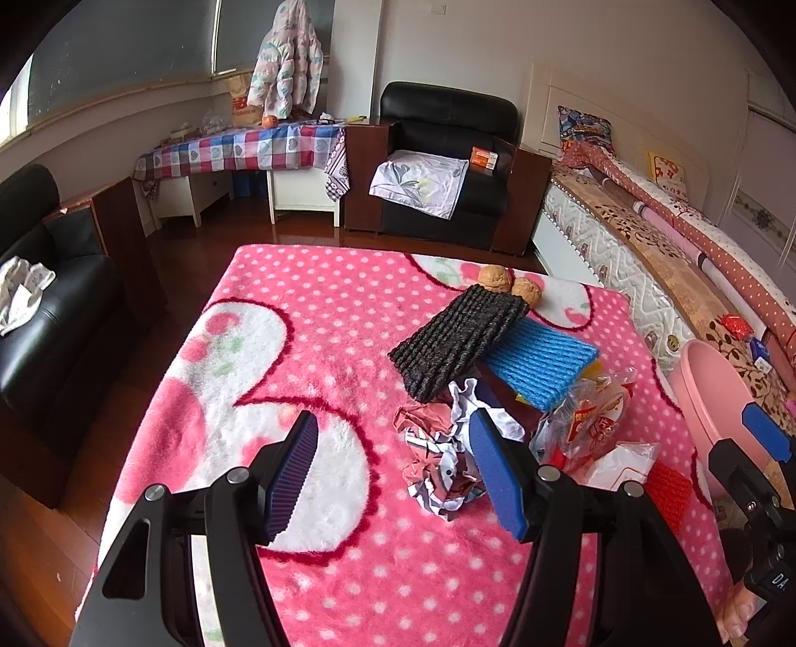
**Question:** How long is the black foam sheet at (458, 339) physically (cm)? Answer in a sentence.
**Answer:** From one end to the other, the black foam sheet at (458, 339) is roughly 8.9 centimetres.

**Question:** Tell me: the blue foam sheet at (542, 363) or the pink polka-dot table at (309, 309), which is nearer the camera? Answer in a sentence.
**Answer:** The nearer to the camera, of the blue foam sheet at (542, 363) and the pink polka-dot table at (309, 309), is the blue foam sheet.

**Question:** Give an estimate of the distance between the blue foam sheet at (542, 363) and the black foam sheet at (458, 339). [cm] Answer in a sentence.
**Answer:** A string stretched from the blue foam sheet at (542, 363) to the black foam sheet at (458, 339) would measure 5.6 centimetres.

**Question:** Give me the range from the camera to the black foam sheet at (458, 339). [cm] Answer in a sentence.
**Answer:** The depth at the black foam sheet at (458, 339) is 18.2 centimetres.

